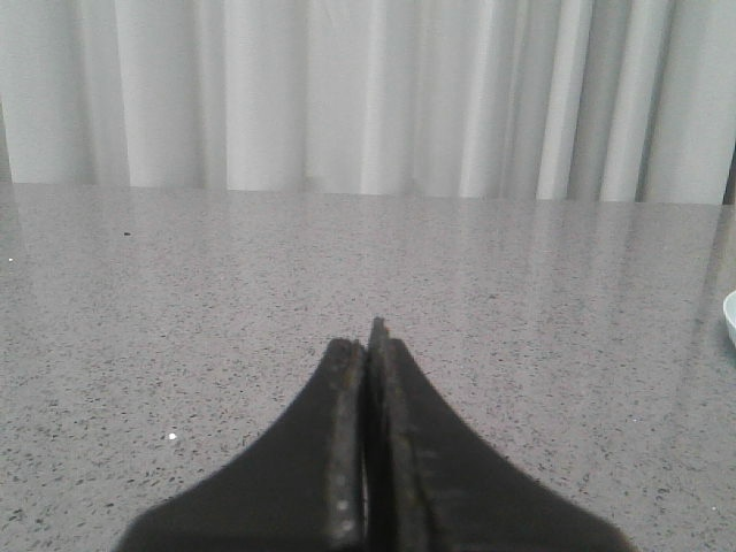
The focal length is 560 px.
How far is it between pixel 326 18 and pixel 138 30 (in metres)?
0.227

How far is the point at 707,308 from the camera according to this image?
0.418m

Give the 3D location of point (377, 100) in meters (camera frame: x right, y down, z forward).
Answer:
(0.011, -0.189, 0.711)

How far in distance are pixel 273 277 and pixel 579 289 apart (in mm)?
245

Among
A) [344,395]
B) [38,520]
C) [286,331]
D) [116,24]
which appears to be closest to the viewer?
[344,395]

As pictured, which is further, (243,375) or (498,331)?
(498,331)

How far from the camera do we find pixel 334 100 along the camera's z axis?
2.385ft

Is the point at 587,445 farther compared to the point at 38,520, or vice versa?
the point at 587,445

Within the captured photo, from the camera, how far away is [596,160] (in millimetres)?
758

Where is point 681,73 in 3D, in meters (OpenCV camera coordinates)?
(0.400, -0.227, 0.728)

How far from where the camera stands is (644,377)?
1.061 ft

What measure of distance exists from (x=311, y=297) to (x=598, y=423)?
0.712ft

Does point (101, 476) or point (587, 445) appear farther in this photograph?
point (587, 445)

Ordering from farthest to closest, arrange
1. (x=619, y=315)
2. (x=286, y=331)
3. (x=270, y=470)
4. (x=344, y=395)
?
(x=619, y=315), (x=286, y=331), (x=344, y=395), (x=270, y=470)

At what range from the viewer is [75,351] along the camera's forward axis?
33.7 centimetres

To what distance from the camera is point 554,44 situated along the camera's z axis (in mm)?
704

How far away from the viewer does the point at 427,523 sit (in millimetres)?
62

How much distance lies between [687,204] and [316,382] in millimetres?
781

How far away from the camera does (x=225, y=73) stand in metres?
0.710

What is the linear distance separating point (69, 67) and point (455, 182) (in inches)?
20.40

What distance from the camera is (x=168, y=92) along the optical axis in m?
0.726

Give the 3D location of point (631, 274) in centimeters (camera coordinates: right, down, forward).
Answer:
(22.4, 2.0, 48.4)

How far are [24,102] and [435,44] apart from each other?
0.522m
